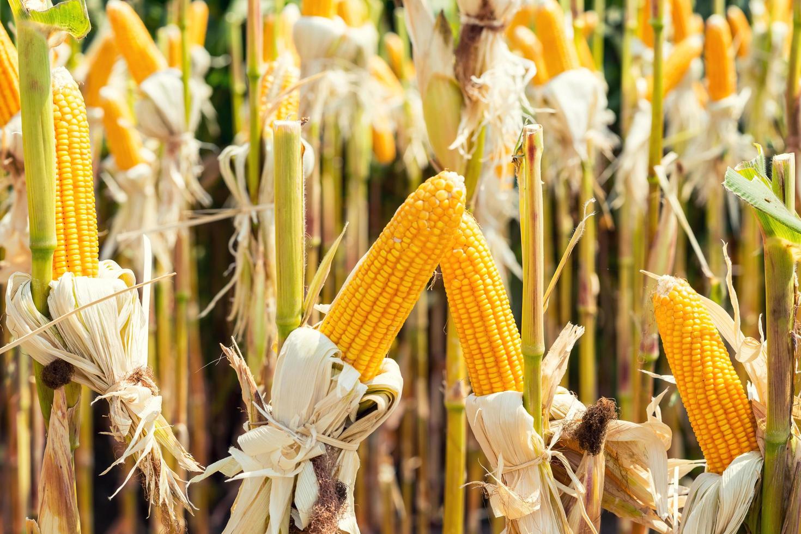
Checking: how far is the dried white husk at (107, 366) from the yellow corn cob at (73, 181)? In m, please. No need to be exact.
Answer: approx 0.16 m
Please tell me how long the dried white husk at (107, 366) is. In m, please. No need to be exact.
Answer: 0.22 m, roughly.
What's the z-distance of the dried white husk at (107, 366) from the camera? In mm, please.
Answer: Approximately 986 mm.
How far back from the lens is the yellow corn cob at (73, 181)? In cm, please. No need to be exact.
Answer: Depth: 100 cm.
